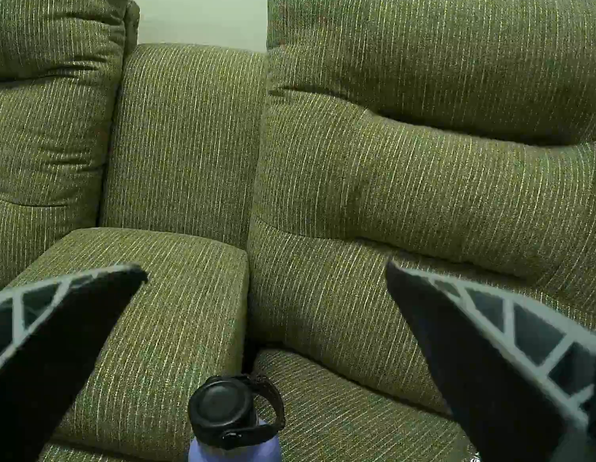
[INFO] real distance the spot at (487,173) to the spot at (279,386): 42.7 centimeters
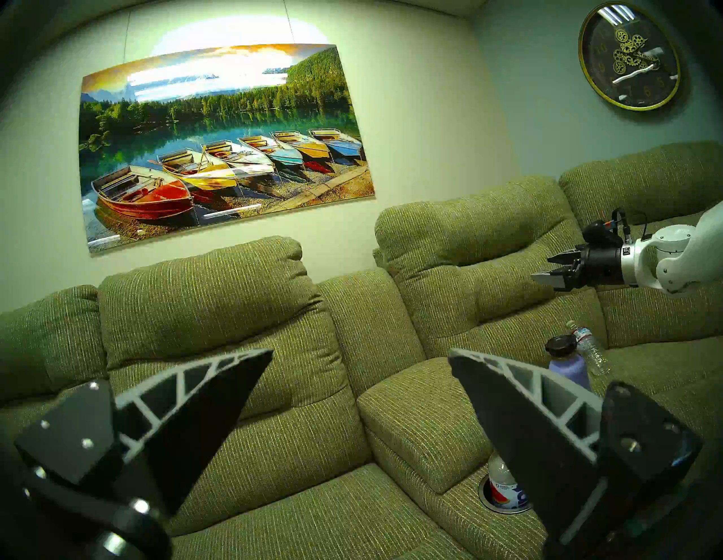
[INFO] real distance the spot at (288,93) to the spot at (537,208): 112.3 centimeters
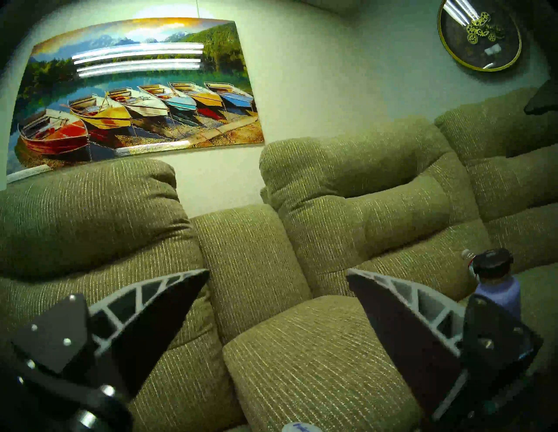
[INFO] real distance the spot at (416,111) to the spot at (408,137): 92.3 centimeters
